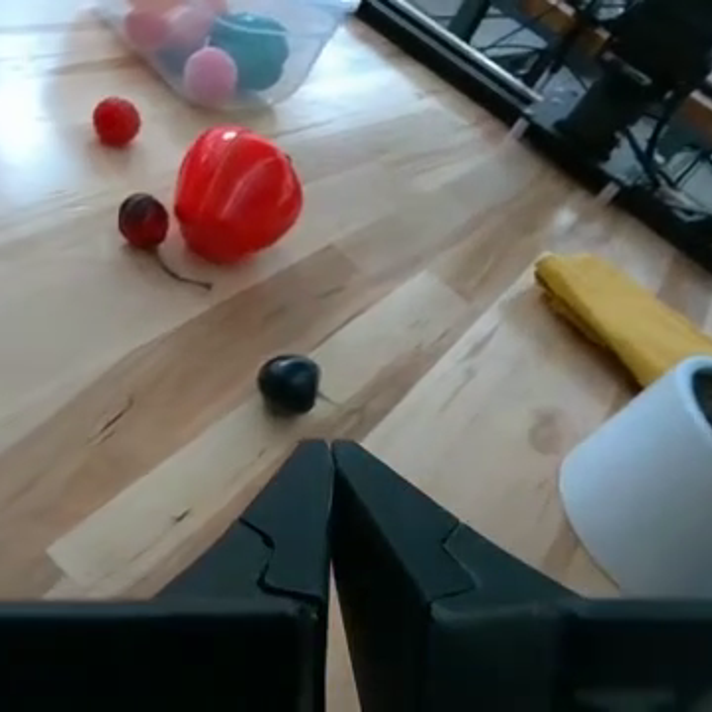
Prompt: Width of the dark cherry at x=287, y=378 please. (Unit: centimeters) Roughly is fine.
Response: 2 cm.

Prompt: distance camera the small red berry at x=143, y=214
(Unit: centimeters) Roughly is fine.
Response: 28 cm.

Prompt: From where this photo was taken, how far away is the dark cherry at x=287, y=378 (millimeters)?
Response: 248 mm.

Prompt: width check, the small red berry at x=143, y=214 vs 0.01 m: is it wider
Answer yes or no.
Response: Yes.

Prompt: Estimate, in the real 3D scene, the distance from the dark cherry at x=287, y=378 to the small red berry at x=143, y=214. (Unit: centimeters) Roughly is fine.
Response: 10 cm.

